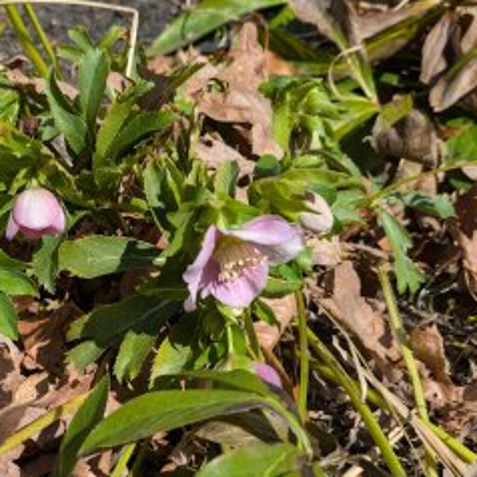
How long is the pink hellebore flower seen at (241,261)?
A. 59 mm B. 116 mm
A. 59 mm
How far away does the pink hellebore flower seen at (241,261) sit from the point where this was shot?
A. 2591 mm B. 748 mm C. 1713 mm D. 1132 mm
B. 748 mm
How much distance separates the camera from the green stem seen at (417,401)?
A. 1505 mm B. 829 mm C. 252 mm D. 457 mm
B. 829 mm
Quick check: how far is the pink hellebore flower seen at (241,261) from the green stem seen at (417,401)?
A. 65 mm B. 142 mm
B. 142 mm
